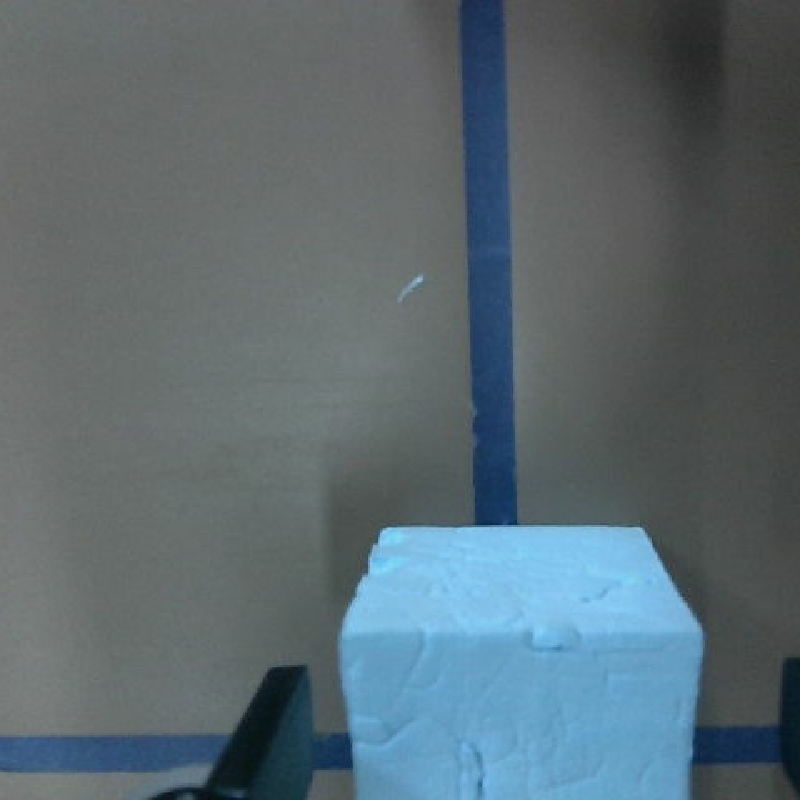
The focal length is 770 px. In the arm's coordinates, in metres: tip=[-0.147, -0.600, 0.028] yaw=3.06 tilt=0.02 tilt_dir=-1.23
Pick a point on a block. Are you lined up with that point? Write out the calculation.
Block: pixel (519, 662)
Where the gripper would land: (541, 680)
Gap right in the picture ≈ -0.005 m
Gap up in the picture ≈ 0.019 m
Picture right, in the arm's axes = (cos(yaw), sin(yaw)) = (cos(3.06), sin(3.06)) = (-0.997, 0.082)
Picture up, in the arm's axes = (-sin(yaw), cos(yaw)) = (-0.082, -0.997)
Move = gap right × picture right + gap up × picture up = -0.005 × (-0.997, 0.082) + 0.019 × (-0.082, -0.997) = (0.003, -0.019) m
New position = tip + move = (-0.147, -0.600) + (0.003, -0.019) = (-0.144, -0.619) m
Length of the move = √(0.003² + (-0.019)²) = 0.019 m
Lined up (within 0.02 m)? 0.019 < 0.02, so yes
